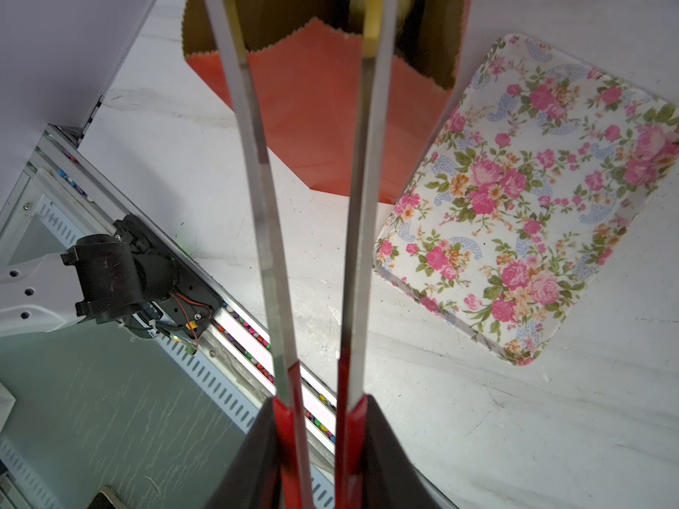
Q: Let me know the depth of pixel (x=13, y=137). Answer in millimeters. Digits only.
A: 407
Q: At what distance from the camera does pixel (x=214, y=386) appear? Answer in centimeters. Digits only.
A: 41.0
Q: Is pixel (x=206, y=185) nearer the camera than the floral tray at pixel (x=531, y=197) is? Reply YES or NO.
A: NO.
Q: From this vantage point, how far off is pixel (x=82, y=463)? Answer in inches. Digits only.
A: 17.4
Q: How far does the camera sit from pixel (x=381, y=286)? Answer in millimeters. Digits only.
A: 373
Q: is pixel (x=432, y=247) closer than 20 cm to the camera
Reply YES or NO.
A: NO.
